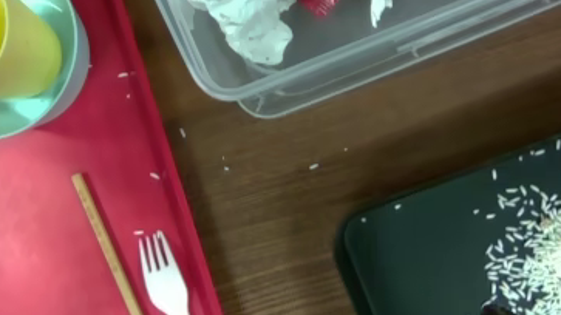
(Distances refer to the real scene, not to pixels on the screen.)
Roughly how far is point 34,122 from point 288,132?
6.20 inches

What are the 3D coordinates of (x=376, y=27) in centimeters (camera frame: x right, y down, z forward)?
(5.9, -8.2, 32.0)

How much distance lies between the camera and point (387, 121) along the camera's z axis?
327mm

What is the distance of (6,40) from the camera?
0.815 feet

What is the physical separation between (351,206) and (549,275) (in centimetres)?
12.3

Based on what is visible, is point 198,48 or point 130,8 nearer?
point 198,48

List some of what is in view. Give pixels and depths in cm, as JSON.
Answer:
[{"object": "black tray", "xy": [421, 300], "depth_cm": 32.3}]

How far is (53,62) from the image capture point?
0.984 feet

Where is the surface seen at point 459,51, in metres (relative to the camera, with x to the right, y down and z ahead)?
(0.112, -0.067, 0.325)

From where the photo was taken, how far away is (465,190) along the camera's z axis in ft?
1.057

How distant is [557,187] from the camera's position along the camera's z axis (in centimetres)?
31.9

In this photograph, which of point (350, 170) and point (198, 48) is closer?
point (198, 48)

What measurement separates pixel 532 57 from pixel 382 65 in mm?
91

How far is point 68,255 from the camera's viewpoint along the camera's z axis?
13.19 inches

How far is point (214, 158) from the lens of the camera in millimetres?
332

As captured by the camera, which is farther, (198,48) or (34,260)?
(34,260)

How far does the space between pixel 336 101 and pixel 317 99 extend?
0.014 meters

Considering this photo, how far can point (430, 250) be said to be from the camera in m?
0.323
